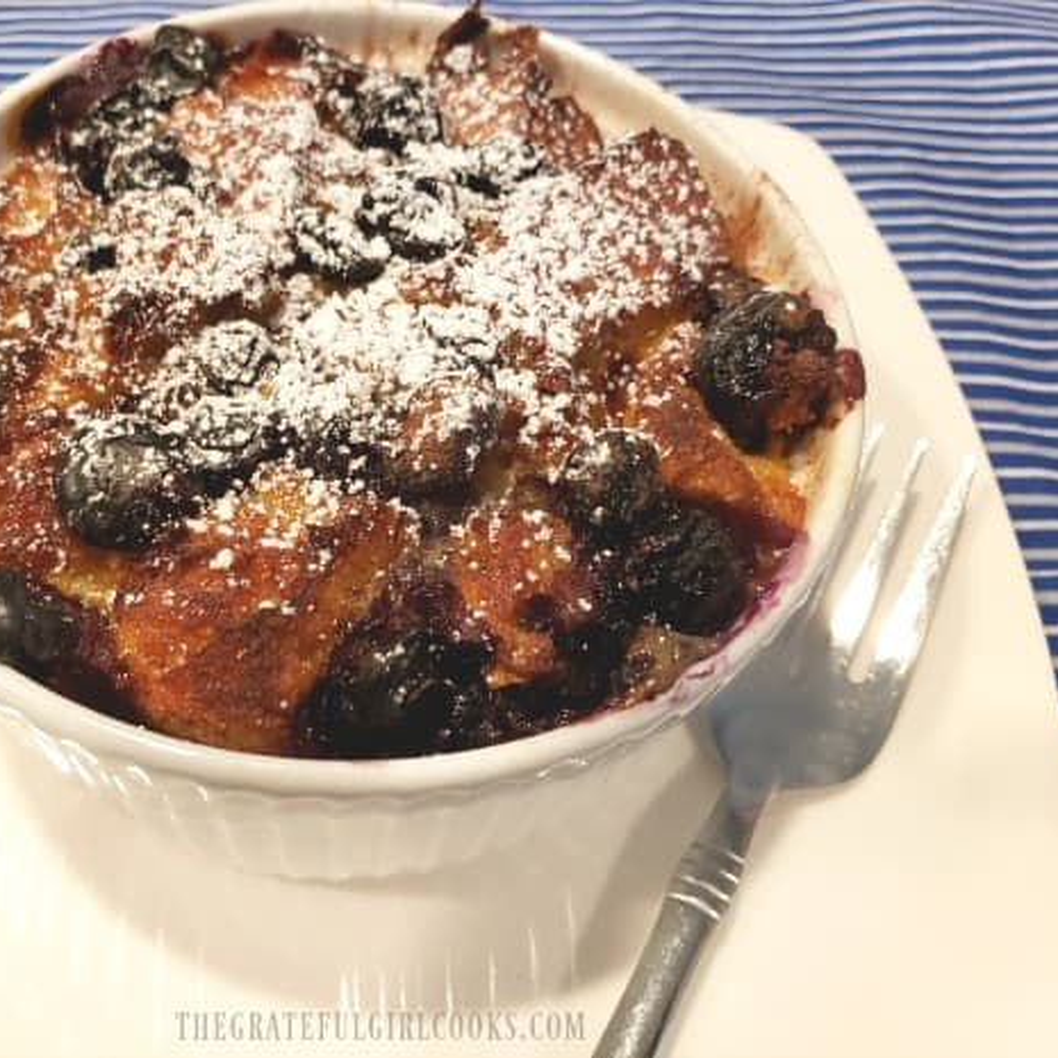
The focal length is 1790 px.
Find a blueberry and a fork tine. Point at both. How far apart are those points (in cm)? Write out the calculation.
Blueberry: at (397, 697), depth ≈ 19.5 cm
Fork tine: at (922, 590), depth ≈ 25.7 cm
Offset across the image ≈ 7.7 cm
Depth offset = 25.7 - 19.5 = 6.2 cm
Straight-line distance = √(offset across the image² + depth offset²) = √(7.7² + 6.2²) = 9.9 cm
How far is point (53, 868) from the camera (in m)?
0.235
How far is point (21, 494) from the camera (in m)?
0.207
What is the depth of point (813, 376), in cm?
21.8
